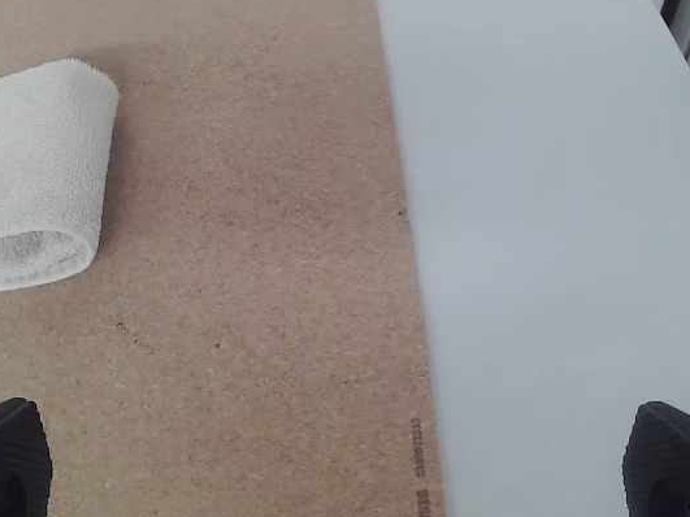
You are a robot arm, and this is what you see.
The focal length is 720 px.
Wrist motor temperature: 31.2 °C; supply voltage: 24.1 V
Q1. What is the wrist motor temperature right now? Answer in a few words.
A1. 31.2 °C

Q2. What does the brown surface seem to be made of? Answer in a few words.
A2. Pressed wood board

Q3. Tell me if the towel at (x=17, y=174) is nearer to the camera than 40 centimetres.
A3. Yes.

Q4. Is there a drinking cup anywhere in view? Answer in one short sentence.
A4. No, there is no drinking cup in view.

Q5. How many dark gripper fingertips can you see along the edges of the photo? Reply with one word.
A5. Two

